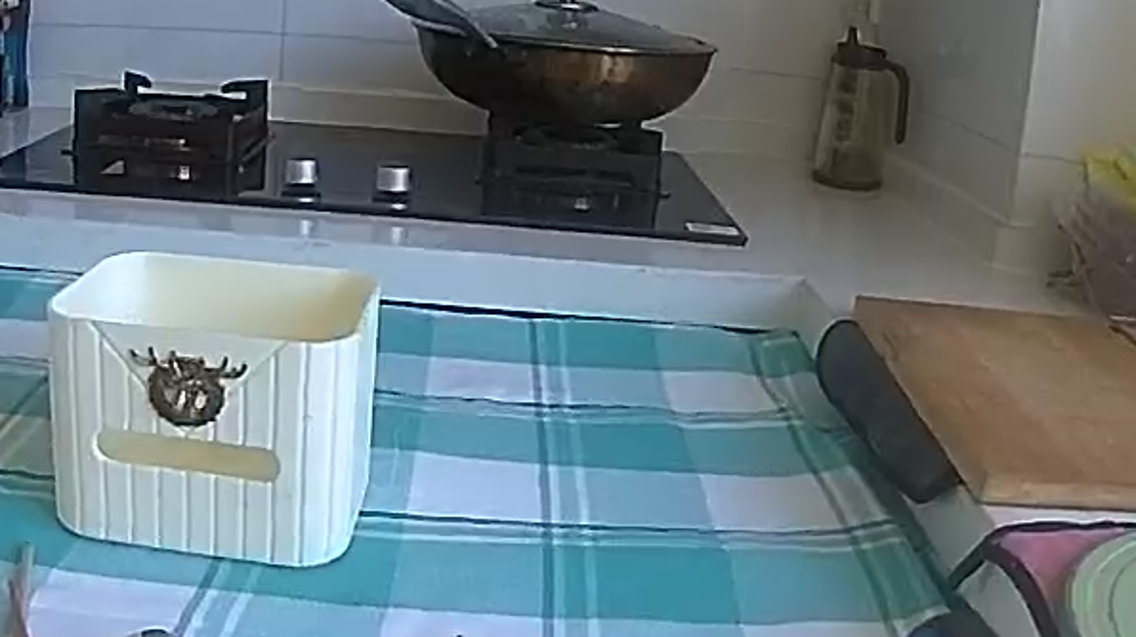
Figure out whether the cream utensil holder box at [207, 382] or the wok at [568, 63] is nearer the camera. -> the cream utensil holder box
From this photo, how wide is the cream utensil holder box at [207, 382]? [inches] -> 6.4 in
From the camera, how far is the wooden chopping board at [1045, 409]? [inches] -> 24.7 in
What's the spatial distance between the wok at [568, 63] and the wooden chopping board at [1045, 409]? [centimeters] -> 58.9 cm
